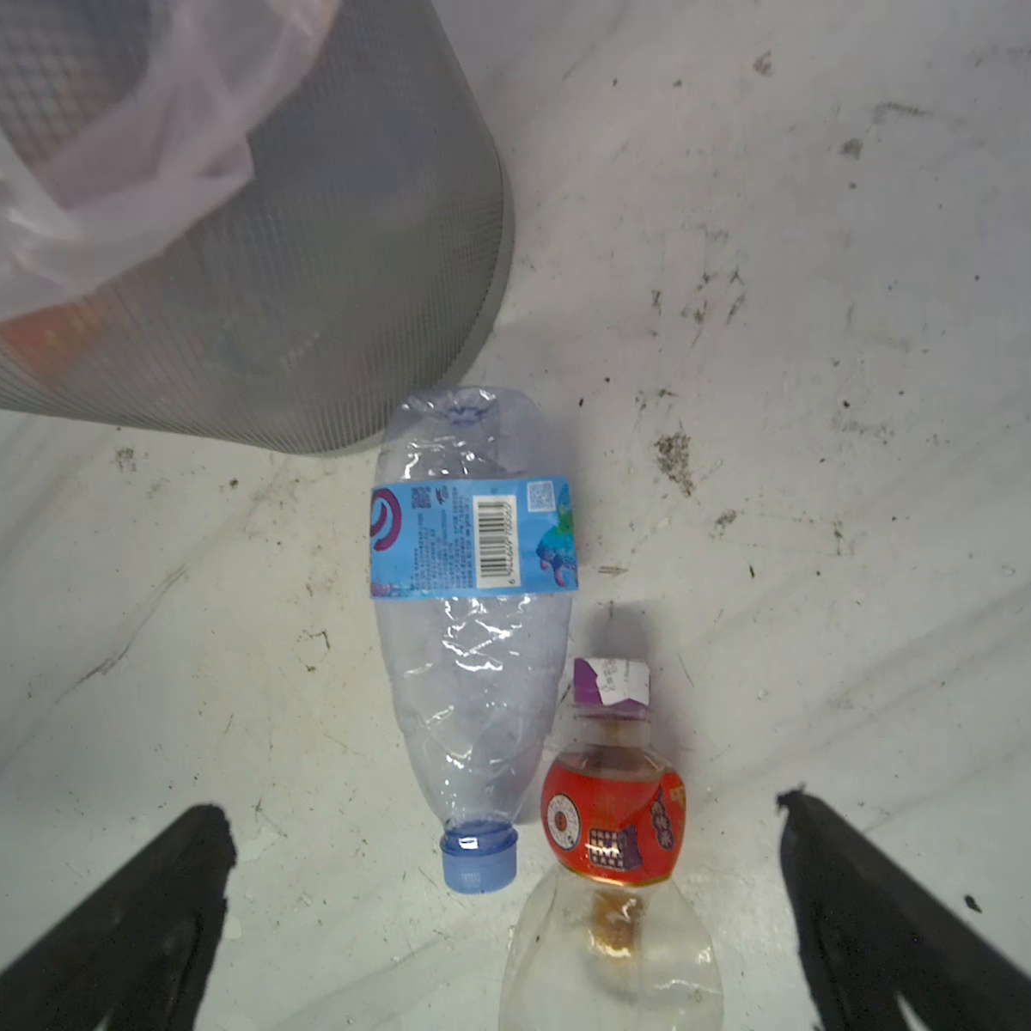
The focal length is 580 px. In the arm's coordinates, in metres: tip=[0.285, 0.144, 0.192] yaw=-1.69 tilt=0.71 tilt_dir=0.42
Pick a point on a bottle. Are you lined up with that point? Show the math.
Bottle: pixel (469, 503)
Spot straight below the gripper: (641, 678)
Error right in the image ≈ -0.067 m
Error up in the image ≈ 0.068 m
Image right, in the arm's axes = (cos(yaw), sin(yaw)) = (cos(-1.69), sin(-1.69)) = (-0.119, -0.993)
Image up, in the arm's axes = (-sin(yaw), cos(yaw)) = (0.993, -0.119)
Move = error right * image right + error up * image up = -0.067 * (-0.119, -0.993) + 0.068 * (0.993, -0.119) = (0.075, 0.058) m
Target = tip + move = (0.285, 0.144) + (0.075, 0.058) = (0.360, 0.202) m
Length of the move = sqrt(0.075^2 + 0.058^2) = 0.095 m
Lined up (within 0.02 m)? 0.095 >= 0.02, so no
